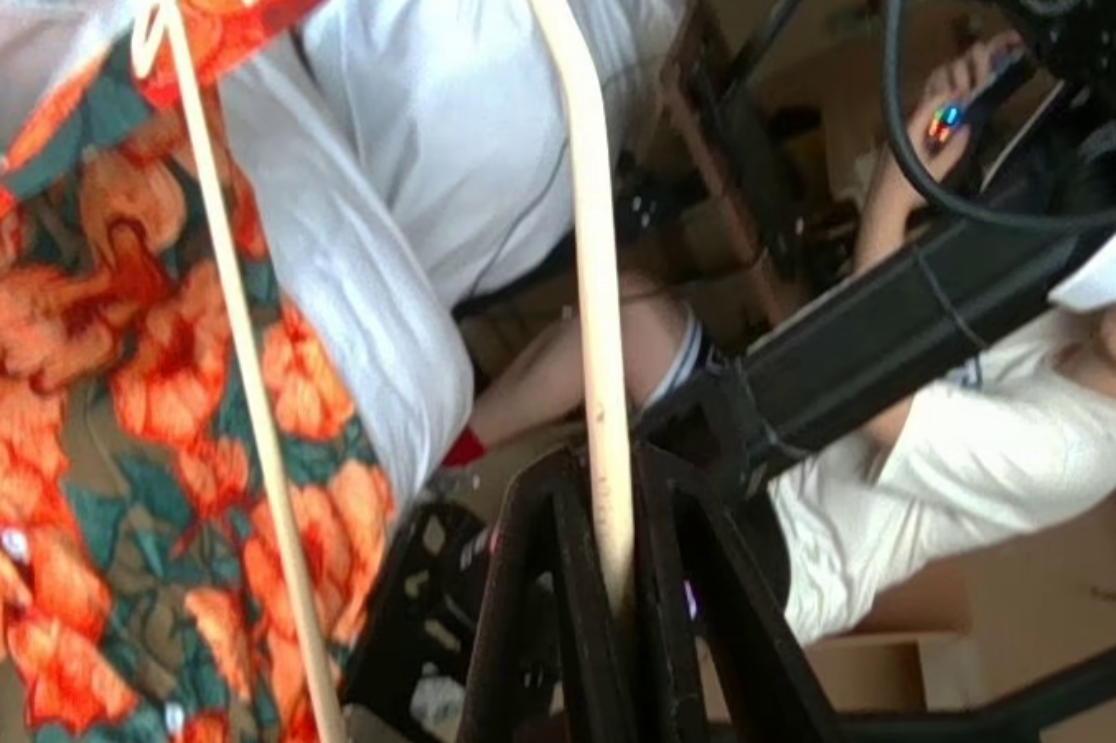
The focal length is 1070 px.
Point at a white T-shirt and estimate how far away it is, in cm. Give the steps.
Location: (1011, 432)
Edge pixels: (790, 580), (1096, 393)
Size in the image = √((1096 - 790)² + (580 - 393)²) = 359 px
Real size ≈ 44.2 cm
Depth = focal length · real size / size in the image = 1070 · 44.2 / 359 = 131.7 cm
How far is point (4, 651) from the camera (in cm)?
43.9
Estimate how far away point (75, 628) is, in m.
0.470
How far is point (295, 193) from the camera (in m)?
0.743
